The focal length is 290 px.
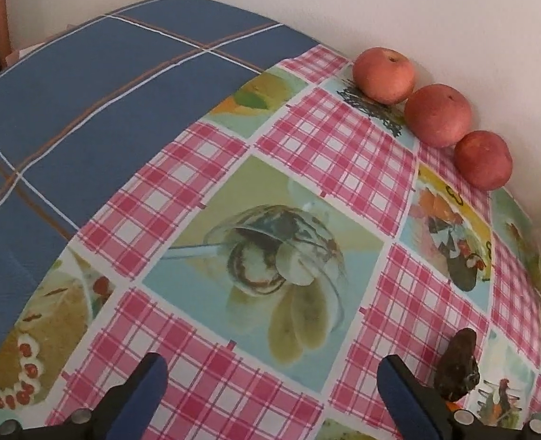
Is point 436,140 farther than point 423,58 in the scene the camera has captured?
No

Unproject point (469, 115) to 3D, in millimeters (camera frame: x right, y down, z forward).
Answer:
(221, -130, 261)

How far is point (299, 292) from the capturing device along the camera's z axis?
0.16 metres

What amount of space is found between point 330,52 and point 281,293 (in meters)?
0.34

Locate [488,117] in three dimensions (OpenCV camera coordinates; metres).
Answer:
(0.294, -0.159, 0.303)

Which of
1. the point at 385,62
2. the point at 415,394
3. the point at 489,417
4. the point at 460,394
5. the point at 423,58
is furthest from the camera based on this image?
the point at 423,58

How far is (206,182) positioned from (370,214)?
11.8 centimetres

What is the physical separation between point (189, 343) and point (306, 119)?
196 mm

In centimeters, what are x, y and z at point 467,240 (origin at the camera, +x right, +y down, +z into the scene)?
(18.6, 1.1, 23.1)

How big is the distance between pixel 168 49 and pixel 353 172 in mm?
231

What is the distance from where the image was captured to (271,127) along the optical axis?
224mm

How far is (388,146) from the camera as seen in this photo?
25.9cm

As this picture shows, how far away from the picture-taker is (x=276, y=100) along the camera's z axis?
0.24 metres

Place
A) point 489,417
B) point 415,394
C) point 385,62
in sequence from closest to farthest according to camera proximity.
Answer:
point 415,394
point 489,417
point 385,62

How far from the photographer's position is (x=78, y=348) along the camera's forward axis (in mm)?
114

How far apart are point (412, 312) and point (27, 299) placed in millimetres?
243

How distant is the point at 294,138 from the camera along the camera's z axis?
224mm

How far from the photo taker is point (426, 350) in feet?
0.55

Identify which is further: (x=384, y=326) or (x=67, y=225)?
(x=384, y=326)

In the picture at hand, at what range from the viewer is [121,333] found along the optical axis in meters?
0.12

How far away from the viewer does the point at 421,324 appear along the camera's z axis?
0.17 m

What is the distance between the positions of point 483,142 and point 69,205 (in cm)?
38.7

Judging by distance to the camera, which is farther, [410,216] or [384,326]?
[410,216]
